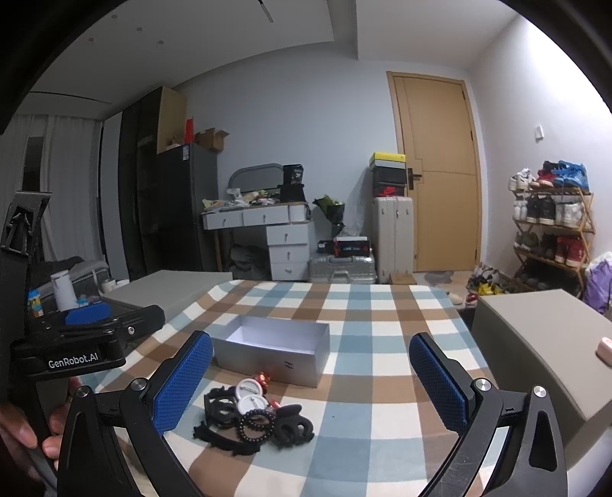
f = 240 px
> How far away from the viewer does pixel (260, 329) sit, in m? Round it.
0.43m
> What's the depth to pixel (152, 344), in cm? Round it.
42cm
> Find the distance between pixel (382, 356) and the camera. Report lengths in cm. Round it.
38cm
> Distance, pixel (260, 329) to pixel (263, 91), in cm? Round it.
256cm
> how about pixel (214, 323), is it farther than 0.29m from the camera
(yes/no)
yes
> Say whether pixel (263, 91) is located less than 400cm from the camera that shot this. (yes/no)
yes
